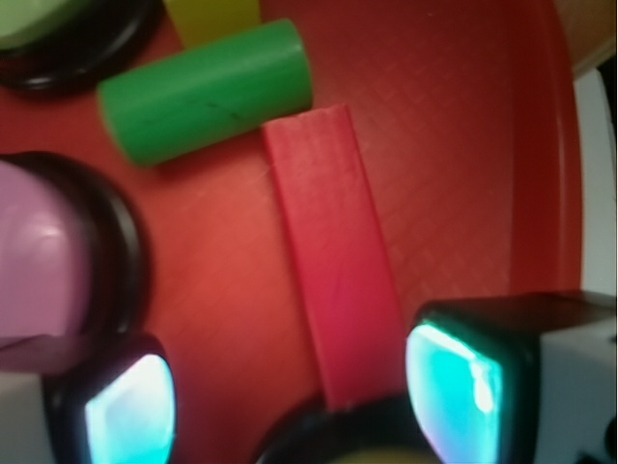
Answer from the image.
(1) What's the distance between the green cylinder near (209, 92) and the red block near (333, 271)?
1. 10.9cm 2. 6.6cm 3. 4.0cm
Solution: 2
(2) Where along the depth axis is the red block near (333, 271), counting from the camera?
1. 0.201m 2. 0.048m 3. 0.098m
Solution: 3
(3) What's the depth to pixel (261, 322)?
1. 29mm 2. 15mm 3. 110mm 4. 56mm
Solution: 3
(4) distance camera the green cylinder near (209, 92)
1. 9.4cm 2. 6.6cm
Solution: 1
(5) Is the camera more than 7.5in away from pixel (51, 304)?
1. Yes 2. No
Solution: 2
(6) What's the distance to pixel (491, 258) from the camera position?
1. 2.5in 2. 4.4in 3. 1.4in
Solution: 2
